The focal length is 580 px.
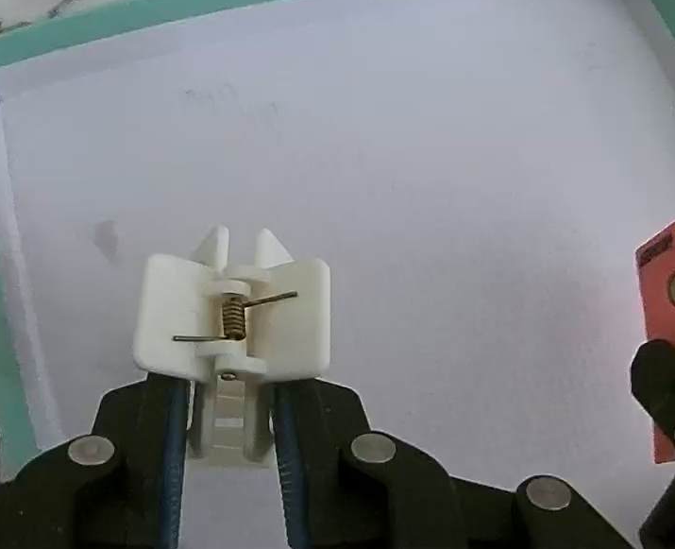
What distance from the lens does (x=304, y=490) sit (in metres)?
0.079

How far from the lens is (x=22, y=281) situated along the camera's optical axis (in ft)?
0.512

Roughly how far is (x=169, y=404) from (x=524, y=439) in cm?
13.0

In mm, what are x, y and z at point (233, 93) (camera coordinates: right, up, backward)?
(-34, 60, -185)

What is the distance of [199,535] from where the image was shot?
0.152 meters

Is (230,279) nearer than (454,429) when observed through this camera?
Yes

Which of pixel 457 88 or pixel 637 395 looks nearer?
pixel 637 395

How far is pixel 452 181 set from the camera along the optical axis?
0.194m

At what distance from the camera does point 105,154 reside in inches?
6.73

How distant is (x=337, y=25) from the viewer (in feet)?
0.653

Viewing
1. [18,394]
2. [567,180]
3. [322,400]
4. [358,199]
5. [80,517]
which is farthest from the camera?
[567,180]

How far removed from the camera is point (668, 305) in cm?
15.7

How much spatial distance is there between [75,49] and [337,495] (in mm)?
157

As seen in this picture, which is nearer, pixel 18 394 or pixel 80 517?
pixel 80 517

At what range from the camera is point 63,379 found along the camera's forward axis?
0.504 feet

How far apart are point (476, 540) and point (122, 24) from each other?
0.170m

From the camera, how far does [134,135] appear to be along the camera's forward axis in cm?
17.4

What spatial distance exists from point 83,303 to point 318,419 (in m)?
0.100

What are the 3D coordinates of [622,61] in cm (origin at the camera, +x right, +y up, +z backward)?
(13.4, 8.9, -23.0)

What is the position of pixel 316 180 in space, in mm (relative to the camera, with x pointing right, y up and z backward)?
(-6, 30, -184)

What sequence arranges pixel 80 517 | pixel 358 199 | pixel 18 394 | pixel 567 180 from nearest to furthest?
pixel 80 517
pixel 18 394
pixel 358 199
pixel 567 180

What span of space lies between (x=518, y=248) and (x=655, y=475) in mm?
104

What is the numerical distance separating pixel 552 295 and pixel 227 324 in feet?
0.430
